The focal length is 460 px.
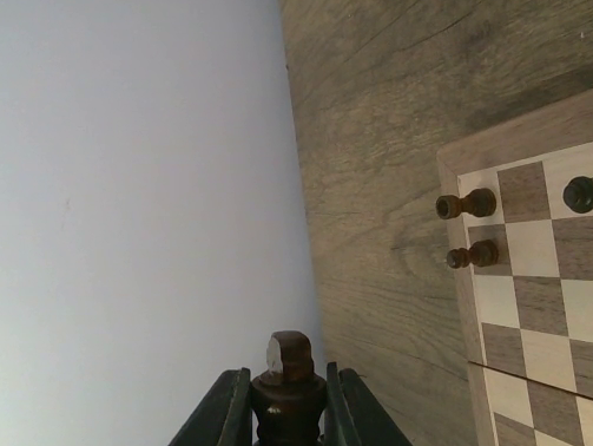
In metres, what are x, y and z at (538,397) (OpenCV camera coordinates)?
(0.133, 0.096, 0.255)

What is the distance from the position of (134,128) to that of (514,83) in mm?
481

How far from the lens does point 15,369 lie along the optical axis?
54.5 cm

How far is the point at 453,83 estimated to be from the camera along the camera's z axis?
1.064ft

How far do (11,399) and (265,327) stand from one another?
0.331 m

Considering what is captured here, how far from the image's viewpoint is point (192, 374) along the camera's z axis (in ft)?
2.017

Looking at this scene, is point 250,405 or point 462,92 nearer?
point 250,405

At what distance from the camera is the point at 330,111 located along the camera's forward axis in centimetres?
50.8

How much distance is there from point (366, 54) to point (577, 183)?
294 mm

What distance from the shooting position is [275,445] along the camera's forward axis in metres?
0.091

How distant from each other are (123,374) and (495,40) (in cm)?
55.3

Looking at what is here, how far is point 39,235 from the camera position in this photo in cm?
56.2

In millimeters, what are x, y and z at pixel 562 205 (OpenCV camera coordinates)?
(130, -8, 228)

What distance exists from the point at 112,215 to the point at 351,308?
329mm

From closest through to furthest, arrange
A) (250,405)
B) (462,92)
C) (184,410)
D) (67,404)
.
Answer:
(250,405), (462,92), (67,404), (184,410)

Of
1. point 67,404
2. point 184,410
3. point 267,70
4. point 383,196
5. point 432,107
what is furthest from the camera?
point 267,70

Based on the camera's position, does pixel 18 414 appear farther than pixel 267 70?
No

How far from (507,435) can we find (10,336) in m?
0.548

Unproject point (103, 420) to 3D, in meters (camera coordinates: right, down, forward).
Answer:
(-0.248, 0.254, 0.574)

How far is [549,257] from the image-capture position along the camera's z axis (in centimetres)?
23.7

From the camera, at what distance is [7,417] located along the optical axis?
1.768ft

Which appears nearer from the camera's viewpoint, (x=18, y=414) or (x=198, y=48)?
(x=18, y=414)

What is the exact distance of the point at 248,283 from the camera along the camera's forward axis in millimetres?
647
